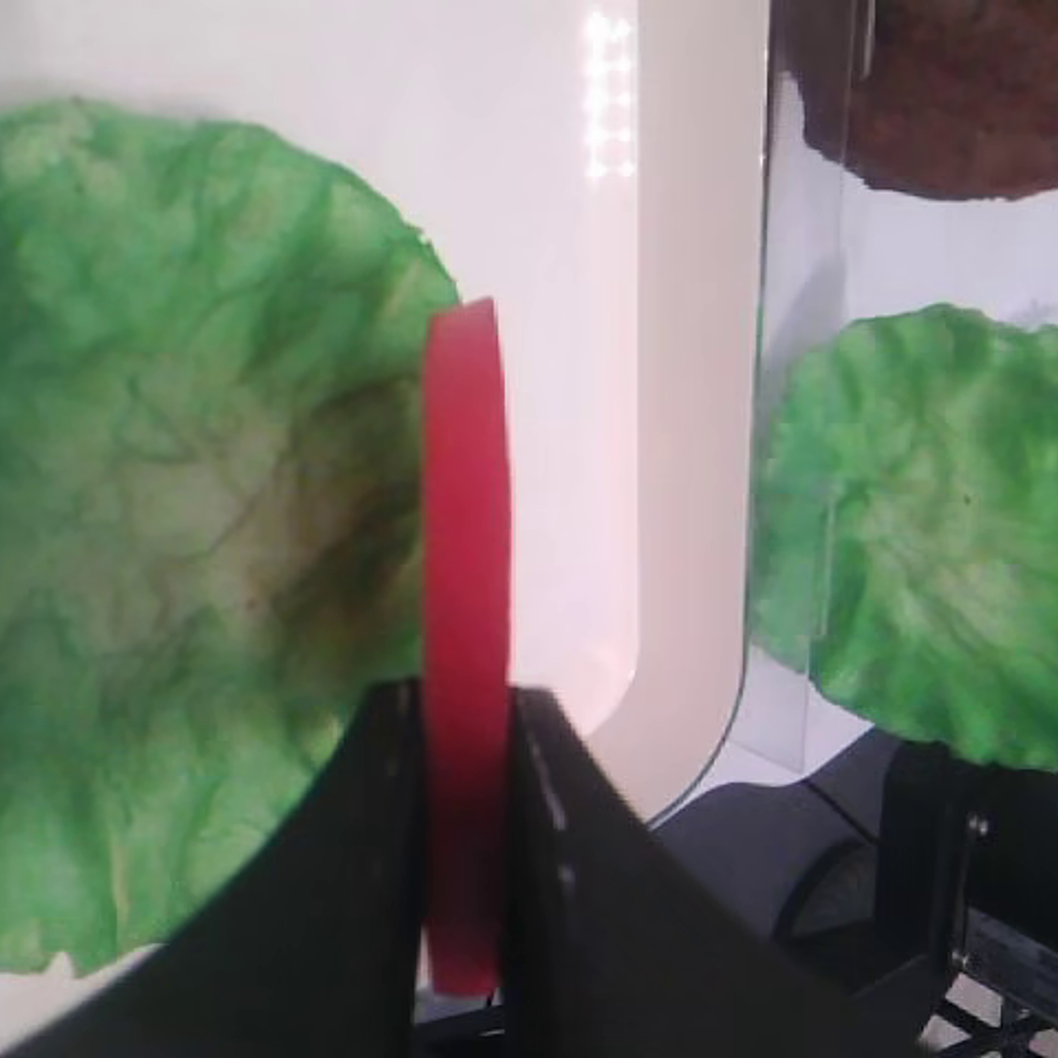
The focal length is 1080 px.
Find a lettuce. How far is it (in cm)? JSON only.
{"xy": [82, 369], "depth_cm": 13.5}
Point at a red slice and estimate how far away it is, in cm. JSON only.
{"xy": [463, 391], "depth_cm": 10.9}
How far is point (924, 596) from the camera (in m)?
0.279
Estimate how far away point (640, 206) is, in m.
0.229
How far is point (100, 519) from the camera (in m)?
0.142
